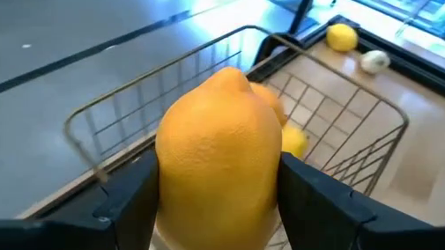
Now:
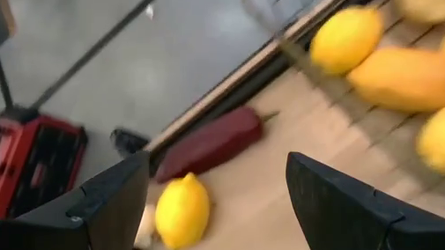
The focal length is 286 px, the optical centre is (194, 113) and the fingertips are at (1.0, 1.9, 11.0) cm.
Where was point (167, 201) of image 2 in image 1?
out of view
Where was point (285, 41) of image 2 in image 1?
[101, 170]
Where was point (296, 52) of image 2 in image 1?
[106, 179]
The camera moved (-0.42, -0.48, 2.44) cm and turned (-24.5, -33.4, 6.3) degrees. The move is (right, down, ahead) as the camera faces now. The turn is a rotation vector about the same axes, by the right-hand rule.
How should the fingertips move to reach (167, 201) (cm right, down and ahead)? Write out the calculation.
Match in image 1: out of view, so can't triangulate
Depth by eye ≈ 26.4 cm
Right of the camera = (x - centre x) × depth / focal length = (167 - 194) × 26.4 / 286 = -2.5 cm
Down from the camera = (y - centre y) × depth / focal length = (201 - 113) × 26.4 / 286 = 8.1 cm
From the fingertips = (right, down, depth) - fingertips = (-2.5, 8.1, 26.4) - (1.0, 1.9, 11.0) = (-3.5, 6.2, 15.4) cm
Is that point where the fingertips would close? no
